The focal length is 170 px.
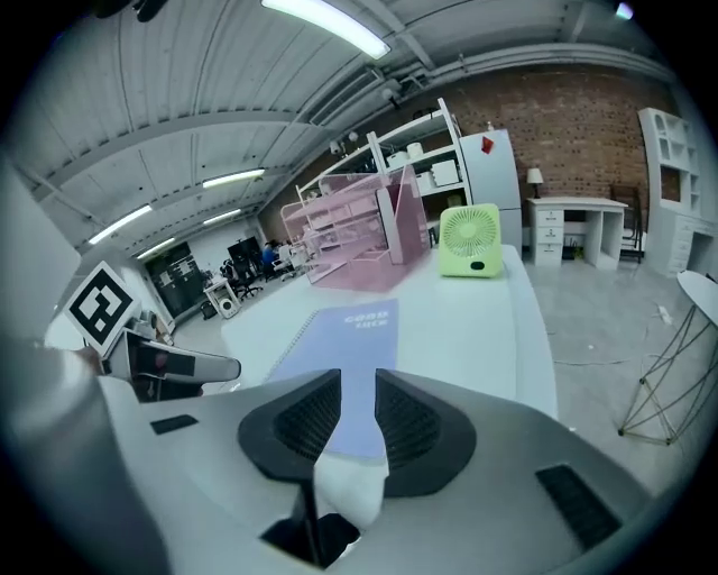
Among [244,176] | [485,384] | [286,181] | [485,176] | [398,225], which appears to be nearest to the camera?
[485,384]

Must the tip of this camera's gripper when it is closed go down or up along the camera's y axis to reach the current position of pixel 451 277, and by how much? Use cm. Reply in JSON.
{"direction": "up", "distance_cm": 7.0}

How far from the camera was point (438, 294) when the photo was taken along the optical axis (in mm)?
299

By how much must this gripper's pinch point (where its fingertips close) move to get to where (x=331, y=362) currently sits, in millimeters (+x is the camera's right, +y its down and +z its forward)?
(-28, 52, 115)

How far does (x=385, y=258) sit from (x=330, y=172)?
2.880m

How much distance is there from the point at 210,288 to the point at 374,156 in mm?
4079

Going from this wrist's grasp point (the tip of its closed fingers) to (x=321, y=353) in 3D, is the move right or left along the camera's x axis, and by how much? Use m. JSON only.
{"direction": "left", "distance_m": 0.047}

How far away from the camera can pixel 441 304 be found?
270mm

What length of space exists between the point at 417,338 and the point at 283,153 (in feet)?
14.279

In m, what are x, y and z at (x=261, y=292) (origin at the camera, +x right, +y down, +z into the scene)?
(-2.537, 0.174, 4.187)

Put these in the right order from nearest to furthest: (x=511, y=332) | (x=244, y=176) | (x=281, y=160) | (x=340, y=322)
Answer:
1. (x=511, y=332)
2. (x=340, y=322)
3. (x=244, y=176)
4. (x=281, y=160)

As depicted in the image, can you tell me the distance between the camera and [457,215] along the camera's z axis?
333 mm

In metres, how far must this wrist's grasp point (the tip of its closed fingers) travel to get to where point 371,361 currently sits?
0.109

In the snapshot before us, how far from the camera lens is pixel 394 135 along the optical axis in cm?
166.5

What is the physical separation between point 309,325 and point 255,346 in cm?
13.8

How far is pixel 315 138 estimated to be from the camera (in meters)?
2.815

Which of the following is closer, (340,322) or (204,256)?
(340,322)

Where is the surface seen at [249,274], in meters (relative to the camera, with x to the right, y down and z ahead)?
(-3.024, -0.323, 4.313)

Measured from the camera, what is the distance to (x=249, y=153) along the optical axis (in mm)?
2428

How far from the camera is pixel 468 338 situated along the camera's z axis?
0.189m

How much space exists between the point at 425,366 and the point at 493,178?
208.5 cm

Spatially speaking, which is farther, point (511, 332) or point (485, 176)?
point (485, 176)

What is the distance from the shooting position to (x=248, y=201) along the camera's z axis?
4527 mm

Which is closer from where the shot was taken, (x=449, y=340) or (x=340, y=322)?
(x=449, y=340)

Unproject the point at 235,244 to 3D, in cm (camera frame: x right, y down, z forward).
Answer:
(-424.8, -145.8, 508.3)

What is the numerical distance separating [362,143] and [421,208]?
302.5 centimetres

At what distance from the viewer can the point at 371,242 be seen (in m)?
0.459
